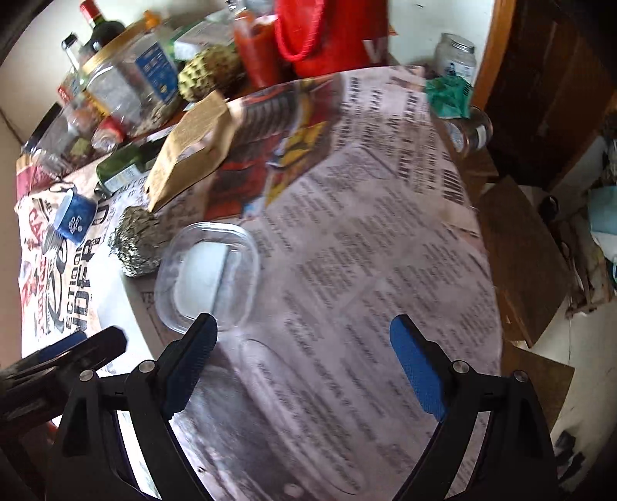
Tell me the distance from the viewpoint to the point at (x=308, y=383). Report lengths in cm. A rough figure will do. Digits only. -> 13
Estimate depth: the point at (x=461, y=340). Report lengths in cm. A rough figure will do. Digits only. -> 11
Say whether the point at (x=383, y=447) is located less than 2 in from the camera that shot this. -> No.
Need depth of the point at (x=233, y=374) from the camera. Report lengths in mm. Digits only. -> 136
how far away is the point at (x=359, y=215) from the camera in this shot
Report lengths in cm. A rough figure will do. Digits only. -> 16
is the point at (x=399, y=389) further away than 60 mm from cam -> Yes.
